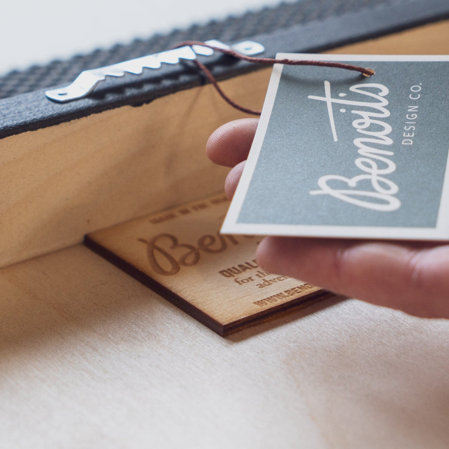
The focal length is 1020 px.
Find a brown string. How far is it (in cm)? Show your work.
Location: (262, 61)
Opposite edges: (171, 48), (374, 72)
Size in the image = sqrt((374 - 171)^2 + (72 - 48)^2) = 204 px
Physical size: about 5.7 cm
Distance from the camera = focal length * physical size / size in the image = 1020 * 5.7 / 204 = 28.5 cm
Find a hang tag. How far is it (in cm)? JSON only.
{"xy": [357, 149], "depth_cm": 25.9}
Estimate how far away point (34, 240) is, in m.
0.285
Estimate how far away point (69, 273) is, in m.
0.282
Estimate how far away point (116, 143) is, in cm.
28.8
